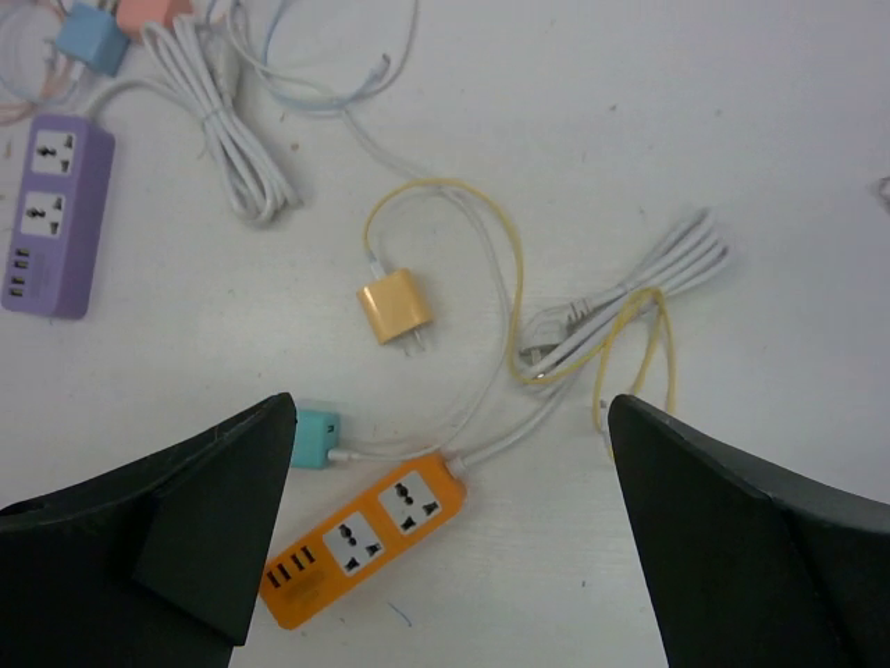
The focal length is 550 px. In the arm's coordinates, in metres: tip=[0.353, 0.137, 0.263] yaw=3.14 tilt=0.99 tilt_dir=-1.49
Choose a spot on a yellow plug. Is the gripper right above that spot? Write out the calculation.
Yellow plug: pixel (395, 306)
Where the gripper would land: (498, 403)
Error right in the image ≈ -0.070 m
Error up in the image ≈ 0.068 m
Image right, in the arm's axes = (cos(yaw), sin(yaw)) = (cos(3.14), sin(3.14)) = (-1.000, 0.002)
Image up, in the arm's axes = (-sin(yaw), cos(yaw)) = (-0.002, -1.000)
Move = error right · image right + error up · image up = -0.070 · (-1.000, 0.002) + 0.068 · (-0.002, -1.000) = (0.070, -0.068) m
New position = tip + move = (0.353, 0.137) + (0.070, -0.068) = (0.423, 0.069) m
Length of the move = √(0.070² + (-0.068)²) = 0.098 m
Lined up (within 0.02 m)? 0.098 ≥ 0.02, so no
